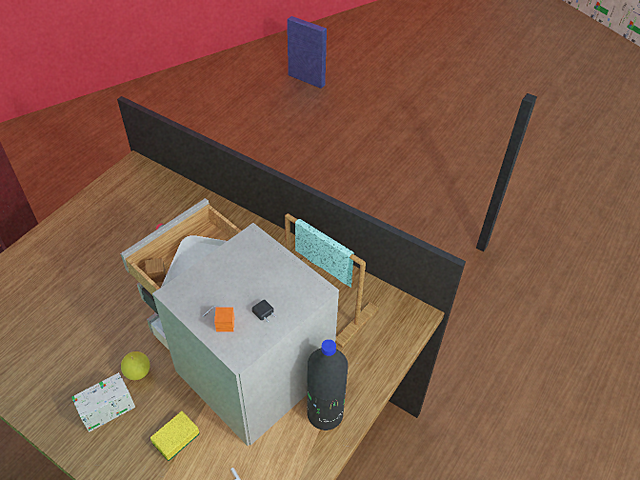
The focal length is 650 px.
In this picture, how far from the camera is the charger at (x=263, y=310)? No need to be exact.
=> 1.3 m.
Tell me whether the cube at (x=155, y=270) is closer to the camera than the surface at (x=466, y=333).
=> Yes.
I want to know how far the sponge at (x=174, y=435) is from the camera. No need to be exact.
=> 1.5 m.
Can you tell me which is farther away, the surface at (x=575, y=477) or the surface at (x=241, y=391)?
=> The surface at (x=575, y=477).
How far away does the bottle at (x=327, y=386) sit from the point where this was shot? No need to be exact.
=> 1.4 m.
What's the 3D distance the surface at (x=575, y=477) to the charger at (x=263, y=310)? No need to be exact.
=> 1.4 m.
